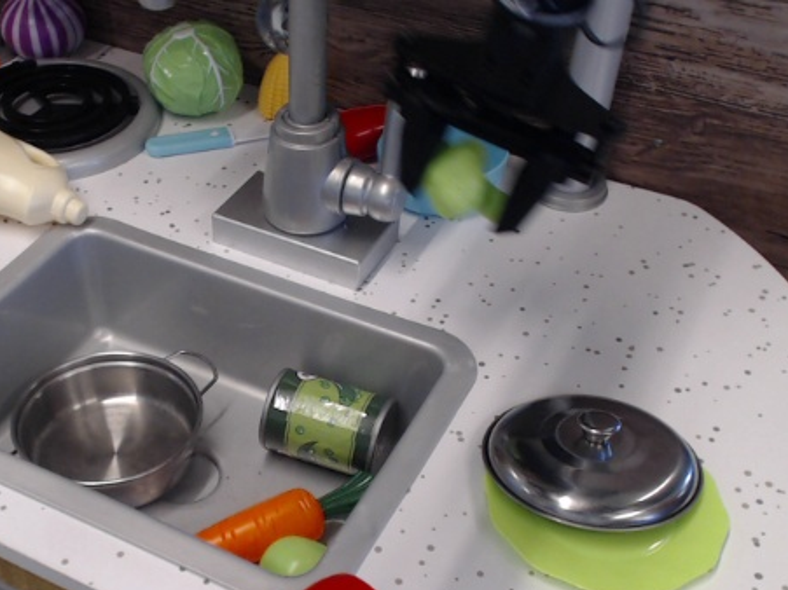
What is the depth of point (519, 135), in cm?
44.8
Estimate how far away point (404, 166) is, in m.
0.48
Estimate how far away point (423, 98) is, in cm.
44.7
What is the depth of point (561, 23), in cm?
39.0
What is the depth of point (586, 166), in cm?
44.3
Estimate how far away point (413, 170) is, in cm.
47.7
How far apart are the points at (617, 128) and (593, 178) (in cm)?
2.3
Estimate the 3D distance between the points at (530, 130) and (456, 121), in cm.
3.1
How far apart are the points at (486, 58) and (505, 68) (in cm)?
0.9
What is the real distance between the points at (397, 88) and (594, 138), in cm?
8.8
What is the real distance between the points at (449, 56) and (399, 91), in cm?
2.8
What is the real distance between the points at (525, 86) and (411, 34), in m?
0.06
